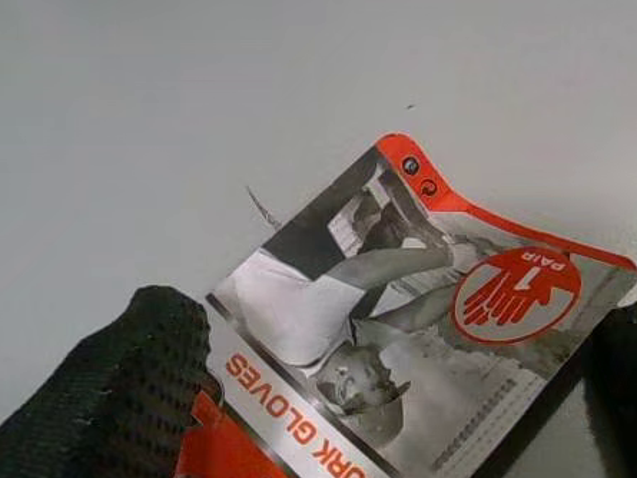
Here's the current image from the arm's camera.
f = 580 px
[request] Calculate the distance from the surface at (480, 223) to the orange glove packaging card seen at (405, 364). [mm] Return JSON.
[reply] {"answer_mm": 38}
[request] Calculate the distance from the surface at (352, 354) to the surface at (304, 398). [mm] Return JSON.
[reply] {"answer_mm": 13}
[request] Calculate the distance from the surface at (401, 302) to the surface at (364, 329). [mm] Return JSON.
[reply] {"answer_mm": 10}
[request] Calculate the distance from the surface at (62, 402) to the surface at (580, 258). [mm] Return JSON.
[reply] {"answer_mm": 93}
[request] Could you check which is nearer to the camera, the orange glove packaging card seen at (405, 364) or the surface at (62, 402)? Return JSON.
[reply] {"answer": "surface at (62, 402)"}
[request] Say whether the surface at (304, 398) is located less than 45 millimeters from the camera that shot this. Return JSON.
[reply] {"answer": false}
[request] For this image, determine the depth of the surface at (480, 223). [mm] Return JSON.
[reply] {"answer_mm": 127}
